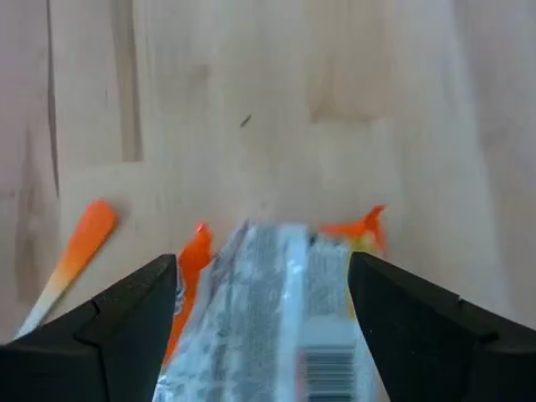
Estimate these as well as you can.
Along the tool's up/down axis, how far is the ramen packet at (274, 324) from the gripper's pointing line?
It's 38mm down.
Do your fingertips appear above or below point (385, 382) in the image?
The fingertips appear above point (385, 382) in the image.
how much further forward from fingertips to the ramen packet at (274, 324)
That'd be 22mm.
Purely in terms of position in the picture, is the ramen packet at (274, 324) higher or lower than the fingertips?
The ramen packet at (274, 324) is lower in the picture.
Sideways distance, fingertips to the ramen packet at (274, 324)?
From here, 6mm to the right.
